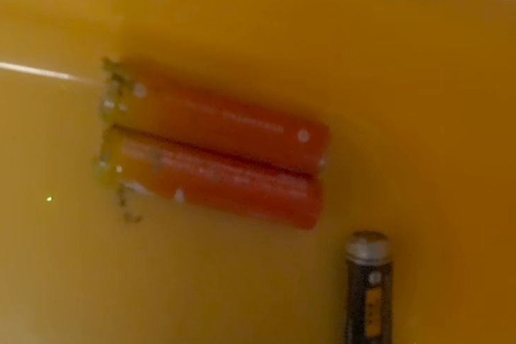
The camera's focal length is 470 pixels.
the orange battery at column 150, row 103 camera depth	9cm.
